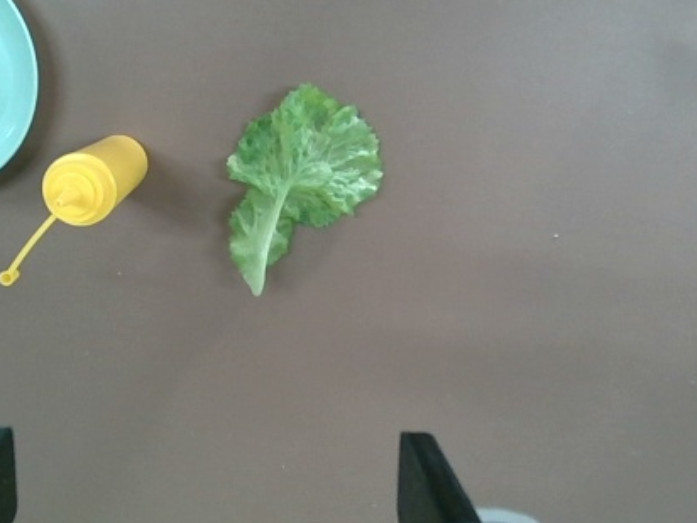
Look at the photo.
1. If this photo were rotated 180 degrees, which side of the lettuce leaf would the yellow squeeze bottle at (97, 181) be on: left or right?
right
2. A cursor meant for the lettuce leaf was placed on the yellow squeeze bottle at (97, 181) by mistake. Which direction, as seen in this photo, corrects it: left or right?
right
